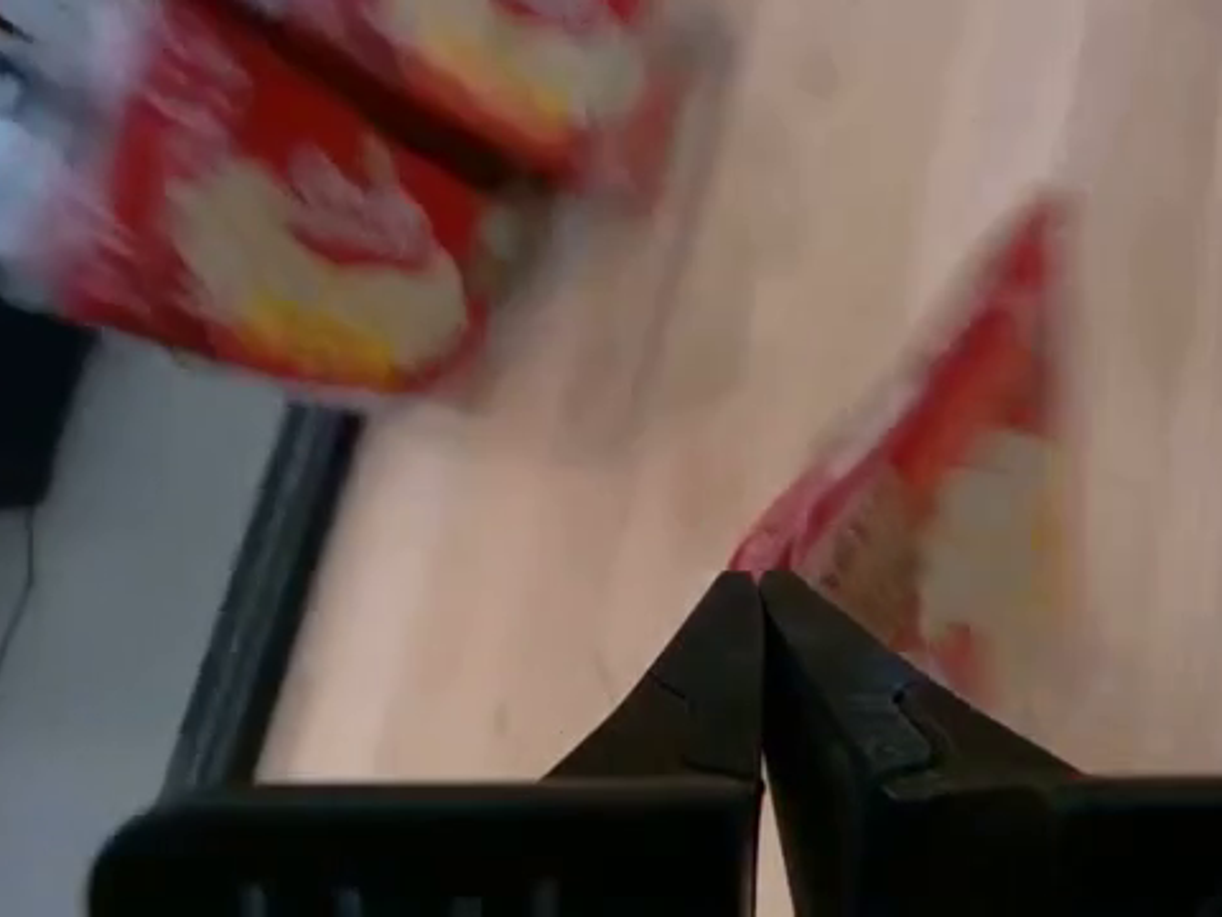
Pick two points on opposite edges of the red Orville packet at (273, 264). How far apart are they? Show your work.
Actual span ≈ 10.6 cm
Edge pixels: (231, 361), (345, 100)
Span in pixels = √((345 - 231)² + (361 - 100)²) = 285 px
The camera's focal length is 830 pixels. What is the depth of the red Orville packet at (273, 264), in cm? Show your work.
Distance from the camera = focal length · actual span / span in pixels = 830 · 10.6 / 285 = 30.9 cm
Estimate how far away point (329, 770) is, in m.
0.362
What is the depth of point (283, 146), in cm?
29.2
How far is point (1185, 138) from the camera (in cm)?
28.1
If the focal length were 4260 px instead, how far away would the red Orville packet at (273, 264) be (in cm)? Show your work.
Distance from the camera = focal length · actual span / span in pixels = 4260 · 10.6 / 285 = 158.4 cm
